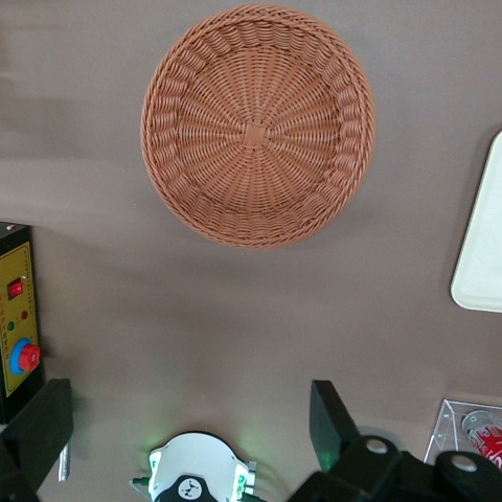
Aiming the tool tip at the basket at pixel (258, 124) without moving forward requires 0.06 m to the right and 0.16 m up.
The along-axis distance from the fingertips to the basket at pixel (258, 124) works out to 0.41 m.
